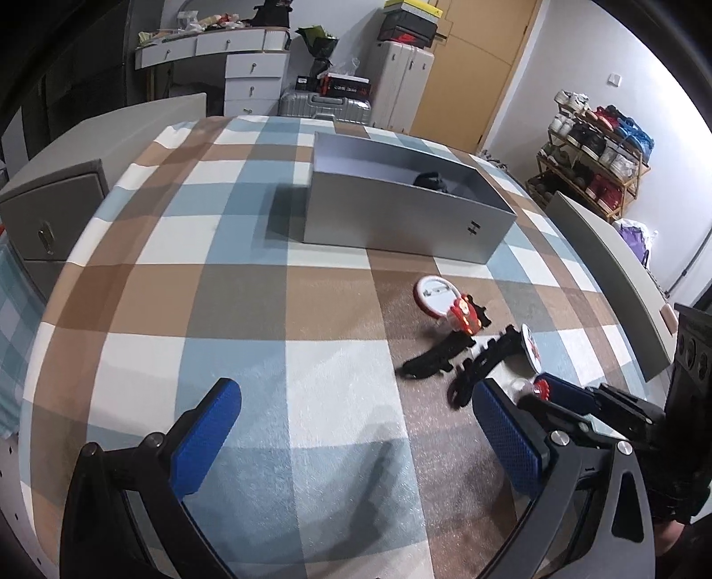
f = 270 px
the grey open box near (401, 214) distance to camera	20.1 cm.
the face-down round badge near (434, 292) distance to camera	20.7 cm.
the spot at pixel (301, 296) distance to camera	18.1 cm.
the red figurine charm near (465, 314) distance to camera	16.7 cm.
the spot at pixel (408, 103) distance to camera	129.8 cm.
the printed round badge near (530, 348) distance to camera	17.3 cm.
